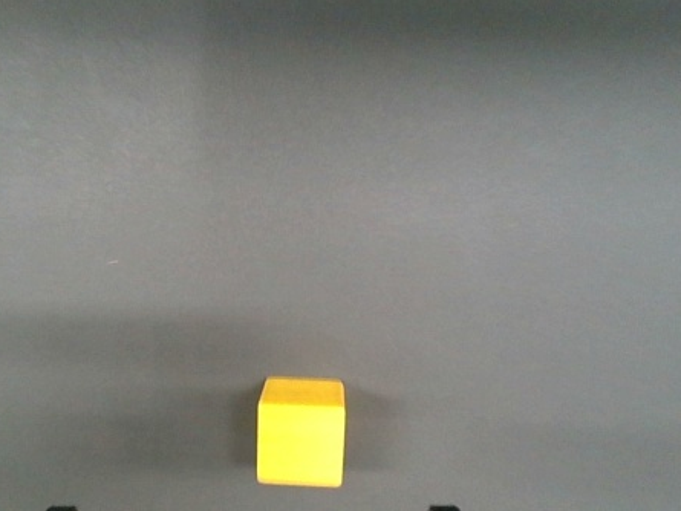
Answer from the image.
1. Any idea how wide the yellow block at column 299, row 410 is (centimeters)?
4.9
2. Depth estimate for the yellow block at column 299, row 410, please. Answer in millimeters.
336
